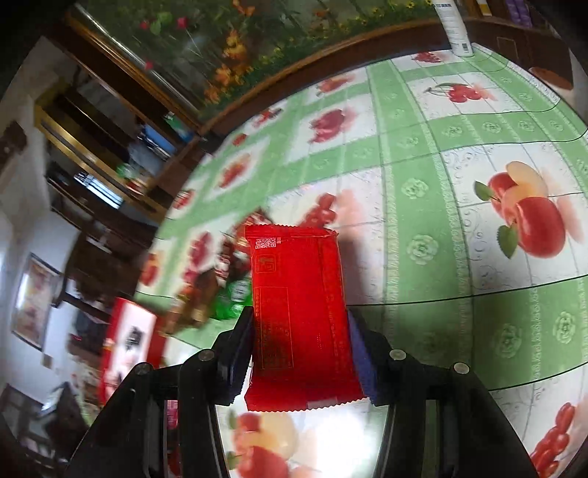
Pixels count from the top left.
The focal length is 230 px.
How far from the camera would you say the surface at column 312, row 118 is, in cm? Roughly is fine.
34 cm

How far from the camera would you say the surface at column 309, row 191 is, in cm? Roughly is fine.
24 cm

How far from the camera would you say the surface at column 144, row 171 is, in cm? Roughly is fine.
146 cm

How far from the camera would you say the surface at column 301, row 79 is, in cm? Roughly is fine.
90 cm

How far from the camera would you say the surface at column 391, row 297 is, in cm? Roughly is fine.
14 cm

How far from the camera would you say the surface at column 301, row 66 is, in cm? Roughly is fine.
83 cm

